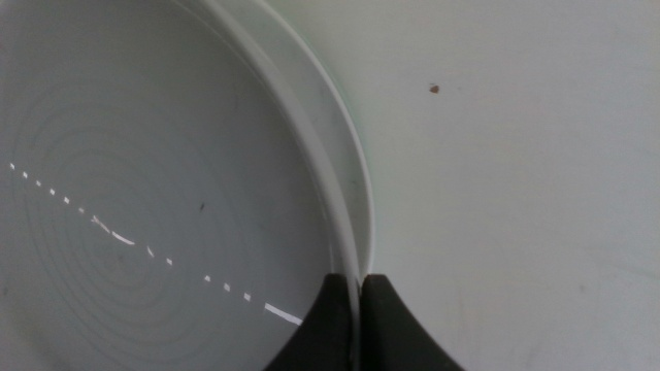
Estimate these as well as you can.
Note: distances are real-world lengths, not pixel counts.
What is the distance between the spot at pixel (209,45) and the spot at pixel (184,233), measured point to point?
=> 6.5 centimetres
camera to the spot at pixel (172,220) distance pls
=> 16.6 centimetres
Is it the spot at pixel (60,251) or the spot at pixel (241,74) that's closer to the camera?
=> The spot at pixel (241,74)
